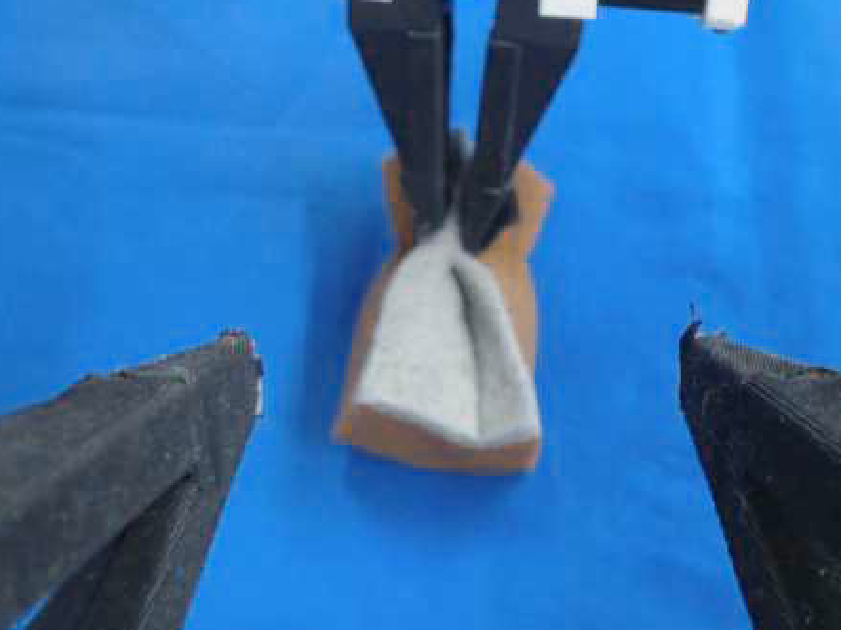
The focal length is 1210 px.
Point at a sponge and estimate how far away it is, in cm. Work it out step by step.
Position in the image: (438, 391)
Edges: (435, 469), (447, 222)
Size in the image = √((447 − 435)² + (469 − 222)²) = 247 px
Physical size ≈ 6.8 cm
Distance from the camera = focal length × physical size ÷ size in the image = 1210 × 6.8 ÷ 247 = 33.3 cm
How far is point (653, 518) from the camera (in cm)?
33.7
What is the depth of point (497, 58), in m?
0.284
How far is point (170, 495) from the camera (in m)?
0.142
